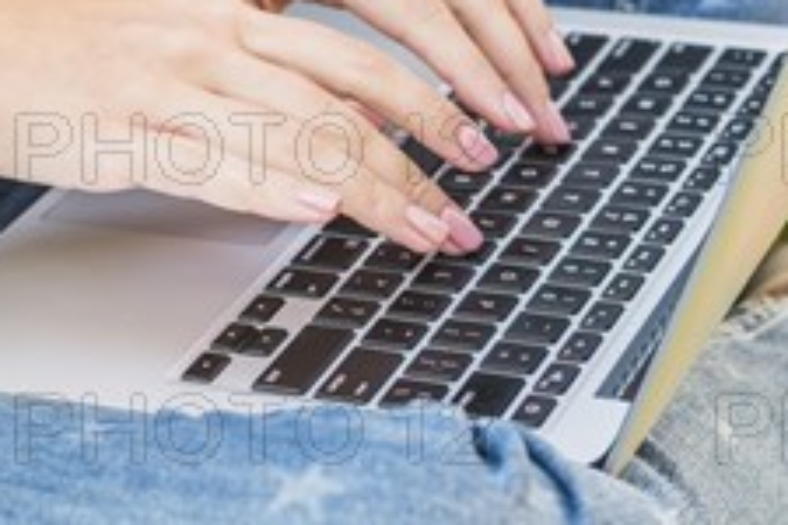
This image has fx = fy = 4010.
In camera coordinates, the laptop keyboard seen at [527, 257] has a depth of 123.5 cm.
